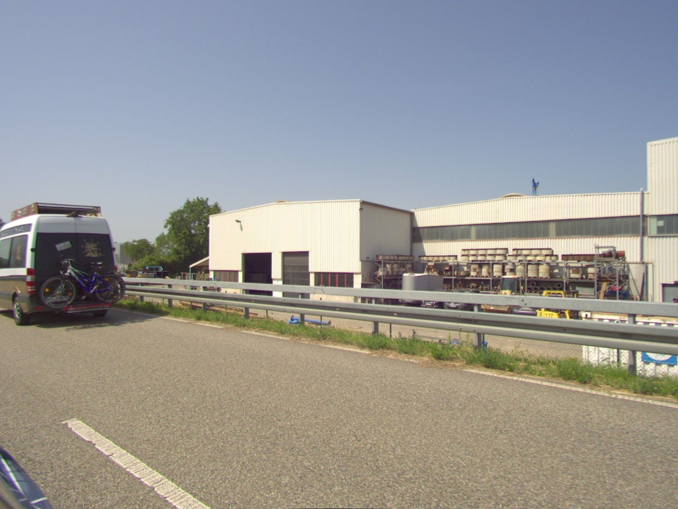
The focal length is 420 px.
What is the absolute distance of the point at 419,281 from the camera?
1336 inches

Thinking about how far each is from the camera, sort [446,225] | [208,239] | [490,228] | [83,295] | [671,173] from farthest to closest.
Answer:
[208,239]
[446,225]
[490,228]
[671,173]
[83,295]

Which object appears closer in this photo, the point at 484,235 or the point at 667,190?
the point at 667,190

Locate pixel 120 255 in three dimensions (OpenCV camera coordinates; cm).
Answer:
(-469, 1, 910)

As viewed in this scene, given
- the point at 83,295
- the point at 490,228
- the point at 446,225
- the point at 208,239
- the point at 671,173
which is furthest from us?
the point at 208,239

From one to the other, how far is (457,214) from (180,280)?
3103cm

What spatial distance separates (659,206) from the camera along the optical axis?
98.2 ft

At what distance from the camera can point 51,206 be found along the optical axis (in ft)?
29.6

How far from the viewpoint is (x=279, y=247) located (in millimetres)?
40171

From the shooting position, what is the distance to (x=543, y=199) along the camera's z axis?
34.5 m

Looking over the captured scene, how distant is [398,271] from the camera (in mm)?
36768

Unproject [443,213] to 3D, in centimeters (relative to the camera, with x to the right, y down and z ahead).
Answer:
(984, -371, 3978)

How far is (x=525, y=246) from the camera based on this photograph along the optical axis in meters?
35.3

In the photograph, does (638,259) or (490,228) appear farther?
(490,228)

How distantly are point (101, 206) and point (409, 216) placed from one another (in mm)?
33995

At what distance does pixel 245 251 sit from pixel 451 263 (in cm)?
2042

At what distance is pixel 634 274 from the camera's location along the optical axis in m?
30.5

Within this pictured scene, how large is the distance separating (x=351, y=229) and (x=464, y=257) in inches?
414

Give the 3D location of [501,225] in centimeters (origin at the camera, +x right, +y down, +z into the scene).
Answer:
(1412, -243, 3661)

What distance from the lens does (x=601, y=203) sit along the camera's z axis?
32.0m

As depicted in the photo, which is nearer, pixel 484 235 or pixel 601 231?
pixel 601 231

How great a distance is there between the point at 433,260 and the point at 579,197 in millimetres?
13157

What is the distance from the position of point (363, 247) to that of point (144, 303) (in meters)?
26.4
